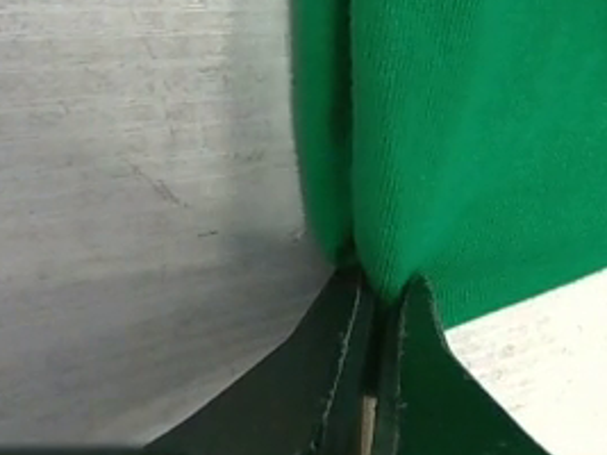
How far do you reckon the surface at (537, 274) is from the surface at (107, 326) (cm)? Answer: approximately 8.5 cm
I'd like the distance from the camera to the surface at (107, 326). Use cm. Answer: approximately 13.0 cm
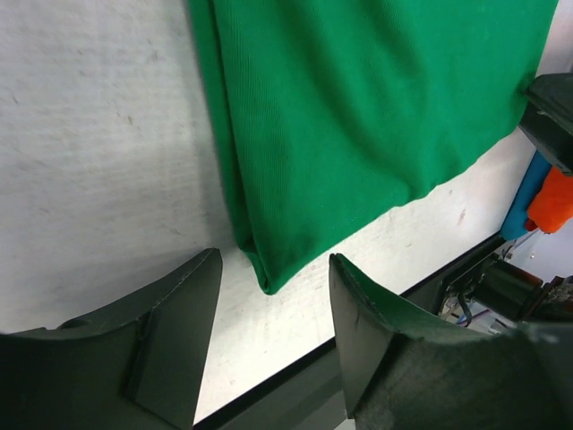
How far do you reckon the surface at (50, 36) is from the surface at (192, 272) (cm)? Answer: approximately 7.4 cm
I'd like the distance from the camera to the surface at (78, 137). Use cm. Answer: approximately 9.9 cm
